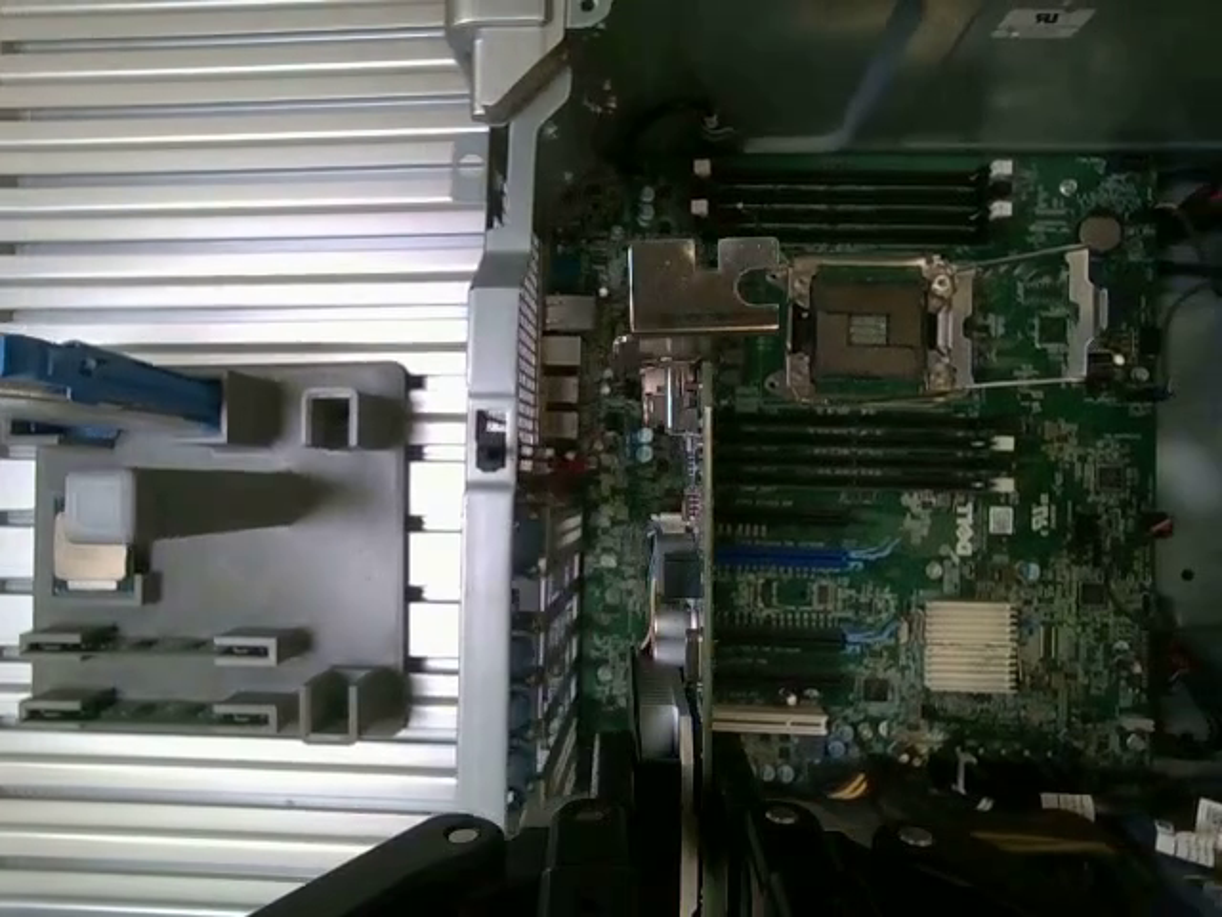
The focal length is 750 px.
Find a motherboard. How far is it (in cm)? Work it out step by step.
Pixel: (905, 549)
Opposite edges: (847, 157), (874, 754)
Span in pixels = sqrt((874 - 847)^2 + (754 - 157)^2) = 598 px
True span ≈ 30.4 cm
Distance from the camera = focal length * true span / span in pixels = 750 * 30.4 / 598 = 38.1 cm
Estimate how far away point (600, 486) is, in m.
0.39
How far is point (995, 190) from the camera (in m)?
0.36
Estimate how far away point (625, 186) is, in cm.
39.2
